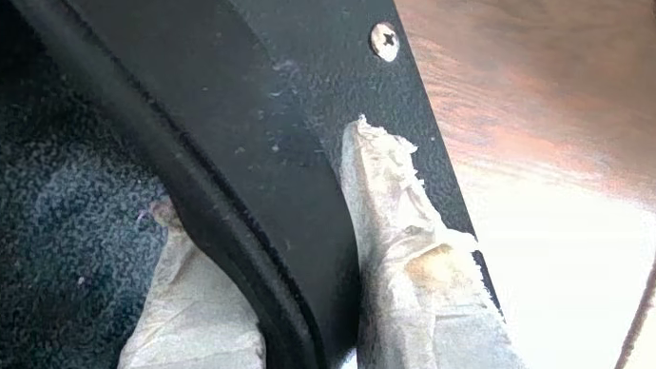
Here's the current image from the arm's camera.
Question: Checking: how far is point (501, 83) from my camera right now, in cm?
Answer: 61.5 cm

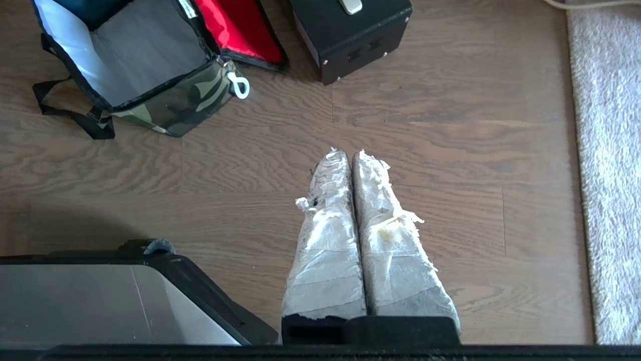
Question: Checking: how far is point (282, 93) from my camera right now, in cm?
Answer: 64.1 cm

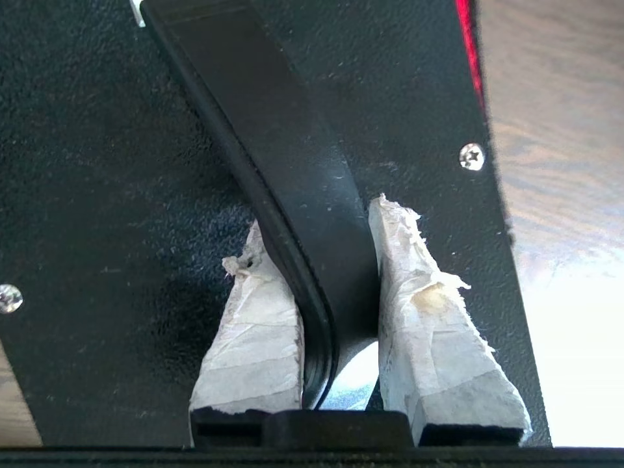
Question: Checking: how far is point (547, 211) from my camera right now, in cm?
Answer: 46.4 cm

